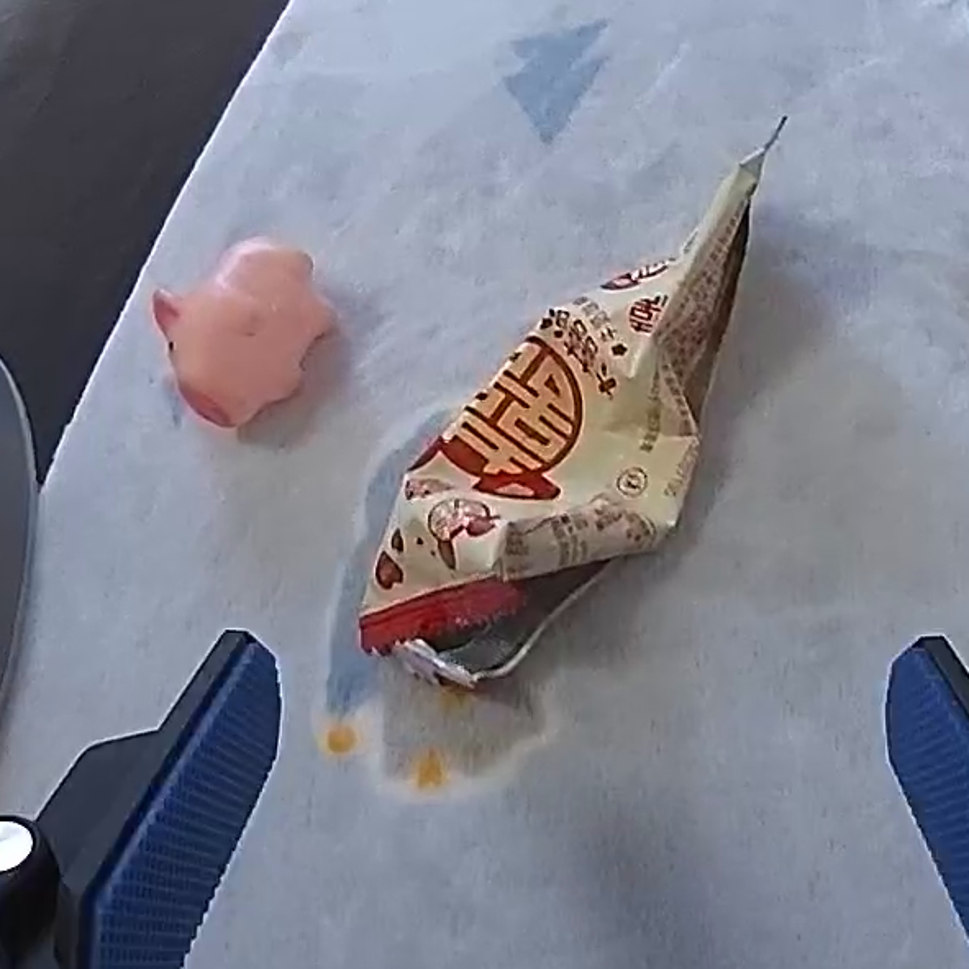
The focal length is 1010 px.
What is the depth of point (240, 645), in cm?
10.7
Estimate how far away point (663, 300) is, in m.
0.193
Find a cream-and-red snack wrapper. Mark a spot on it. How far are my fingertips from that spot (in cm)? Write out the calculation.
Where the fingertips would meet: at (595, 665), depth ≈ 12.9 cm
Cream-and-red snack wrapper: at (569, 463), depth ≈ 19.2 cm
Ahead = object depth - fingertip depth = 19.2 - 12.9 = 6.3 cm
Right of the fingertips ≈ -0.4 cm
Down from the fingertips ≈ -2.2 cm
Distance = √(ahead² + right² + down²) = √(6.3² + (-0.4)² + (-2.2)²) = 6.7 cm
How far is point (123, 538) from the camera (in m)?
0.221
